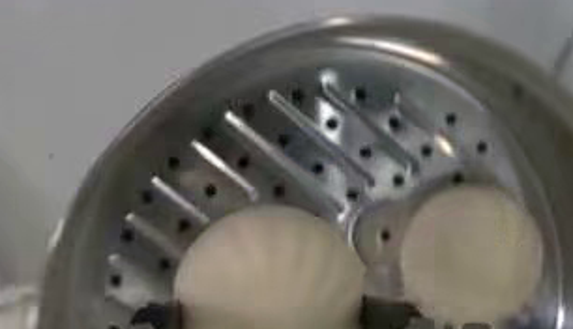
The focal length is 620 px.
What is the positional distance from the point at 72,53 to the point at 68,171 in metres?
0.087

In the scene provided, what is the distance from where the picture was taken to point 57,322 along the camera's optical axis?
0.910ft

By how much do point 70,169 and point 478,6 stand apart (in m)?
0.345

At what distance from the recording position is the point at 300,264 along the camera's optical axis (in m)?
0.232

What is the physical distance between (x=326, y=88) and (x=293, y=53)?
28 millimetres

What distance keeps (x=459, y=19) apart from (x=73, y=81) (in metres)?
0.305

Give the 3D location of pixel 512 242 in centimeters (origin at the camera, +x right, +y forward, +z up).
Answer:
(11.3, 31.4, -3.9)

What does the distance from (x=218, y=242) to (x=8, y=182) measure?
27.9cm

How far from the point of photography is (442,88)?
1.127 ft

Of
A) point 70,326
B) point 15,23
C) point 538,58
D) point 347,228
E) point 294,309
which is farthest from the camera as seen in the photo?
point 538,58

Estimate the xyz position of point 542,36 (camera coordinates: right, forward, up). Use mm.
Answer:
(209, 519, 105)

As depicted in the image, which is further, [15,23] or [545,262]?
[15,23]

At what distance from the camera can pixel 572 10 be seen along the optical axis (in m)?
0.522

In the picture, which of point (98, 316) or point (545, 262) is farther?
point (545, 262)

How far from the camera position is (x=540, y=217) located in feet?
1.169

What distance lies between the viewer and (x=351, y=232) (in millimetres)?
342

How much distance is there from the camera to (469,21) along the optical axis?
1.662 feet

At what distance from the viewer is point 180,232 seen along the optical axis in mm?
322

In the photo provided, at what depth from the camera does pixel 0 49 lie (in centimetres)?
44.2

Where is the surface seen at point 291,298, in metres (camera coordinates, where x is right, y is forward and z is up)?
(0.001, 0.227, -0.049)

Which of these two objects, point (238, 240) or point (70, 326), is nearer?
point (238, 240)

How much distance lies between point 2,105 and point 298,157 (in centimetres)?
24.4

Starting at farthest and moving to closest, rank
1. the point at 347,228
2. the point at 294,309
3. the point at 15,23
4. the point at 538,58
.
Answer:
the point at 538,58
the point at 15,23
the point at 347,228
the point at 294,309
